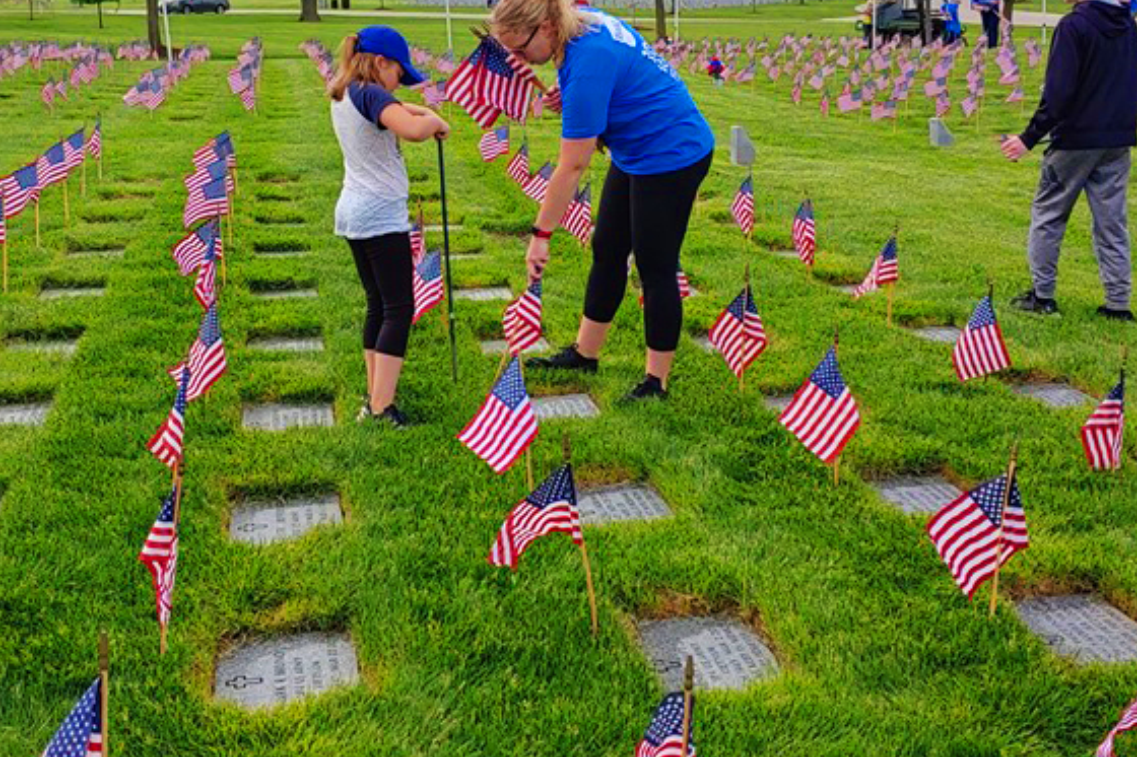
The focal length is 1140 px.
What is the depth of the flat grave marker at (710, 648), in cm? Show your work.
Edges: (646, 656), (772, 652)
Real size across the view ≈ 33.7 cm
Apparent size = √((772 - 646)² + (656 - 652)²) = 126 px
Distance = focal length × real size / apparent size = 1140 × 33.7 / 126 = 304.9 cm
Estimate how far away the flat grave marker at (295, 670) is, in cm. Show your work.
Edges: (214, 679), (357, 659)
Real size across the view ≈ 37.6 cm
Apparent size = √((357 - 214)² + (679 - 659)²) = 144 px
Distance = focal length × real size / apparent size = 1140 × 37.6 / 144 = 297.7 cm
